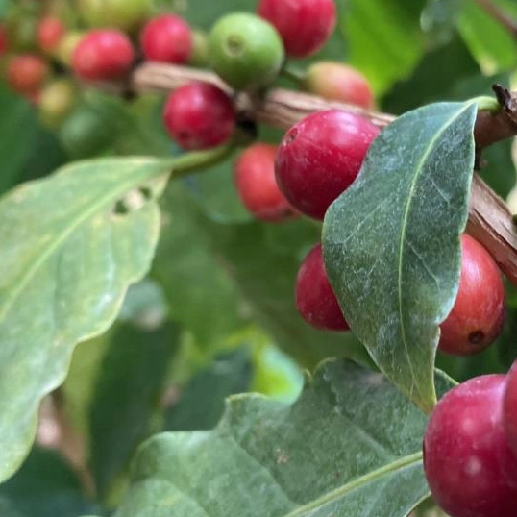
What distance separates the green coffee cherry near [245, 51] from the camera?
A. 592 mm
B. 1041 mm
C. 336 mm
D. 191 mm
D

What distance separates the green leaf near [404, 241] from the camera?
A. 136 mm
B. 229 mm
A

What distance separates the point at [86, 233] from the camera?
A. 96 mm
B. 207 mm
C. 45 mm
B

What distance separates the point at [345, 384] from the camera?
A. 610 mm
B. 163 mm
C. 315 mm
B

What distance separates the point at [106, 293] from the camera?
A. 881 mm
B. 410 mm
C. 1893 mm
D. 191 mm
D

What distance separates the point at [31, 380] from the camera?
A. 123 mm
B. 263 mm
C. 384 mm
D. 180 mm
D

